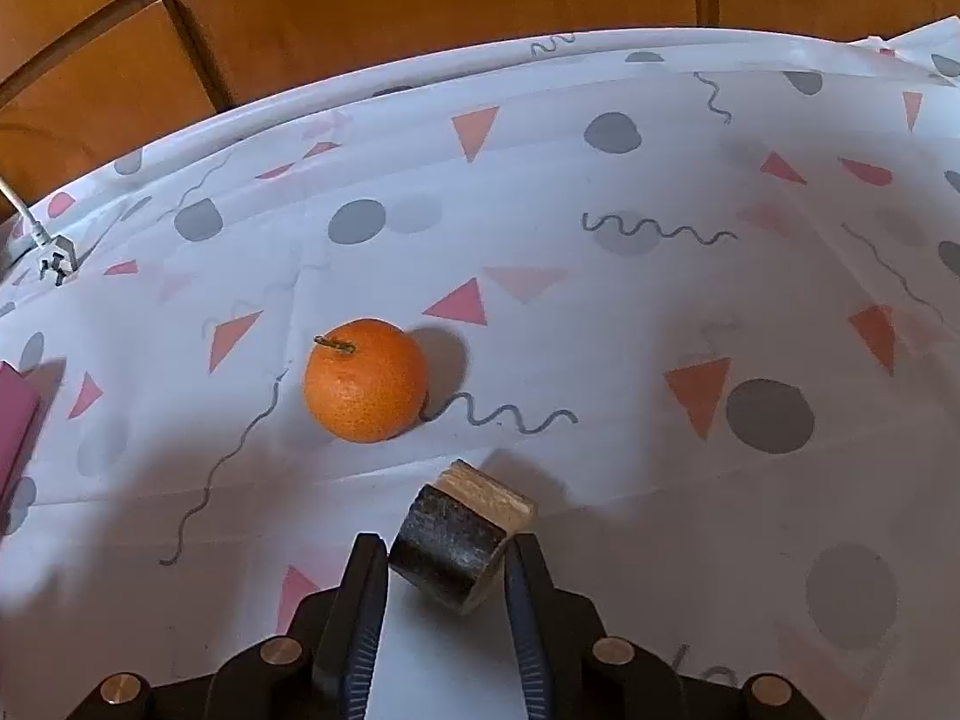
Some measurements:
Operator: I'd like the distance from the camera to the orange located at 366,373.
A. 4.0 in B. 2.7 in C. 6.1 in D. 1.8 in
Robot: C.
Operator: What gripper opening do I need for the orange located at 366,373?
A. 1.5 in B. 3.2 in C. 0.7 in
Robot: A.
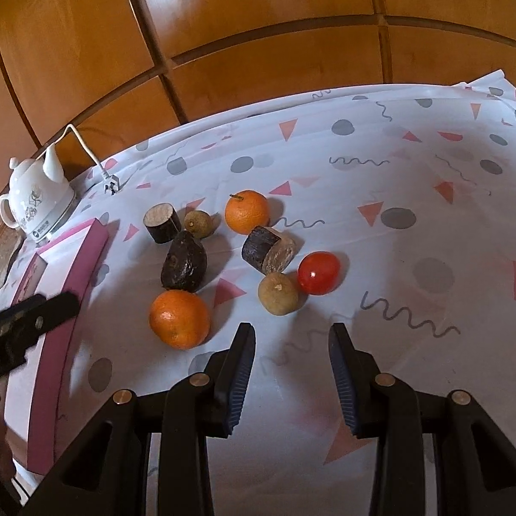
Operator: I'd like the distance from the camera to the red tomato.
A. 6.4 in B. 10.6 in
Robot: A.
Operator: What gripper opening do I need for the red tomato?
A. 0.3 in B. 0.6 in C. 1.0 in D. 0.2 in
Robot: C.
